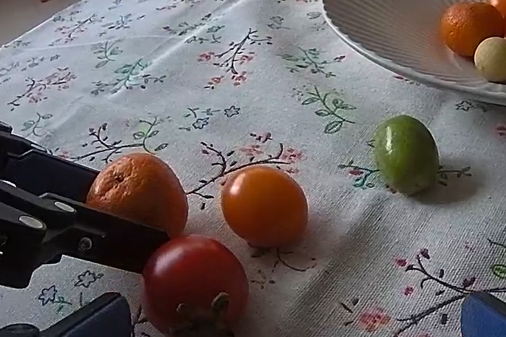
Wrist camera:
How wide is the green fruit located at (404, 145) where the fingers would close on it in centimeters?
=> 2.6 cm
What depth does the camera see the large orange located at (140, 188) at in centimeters?
=> 18.7 cm
Calculate the distance from the large orange located at (140, 188) to the green fruit located at (404, 145). Measure in centimeters.
=> 10.5 cm
The green fruit located at (404, 145) is how far from the camera in centimeters?
=> 20.3 cm
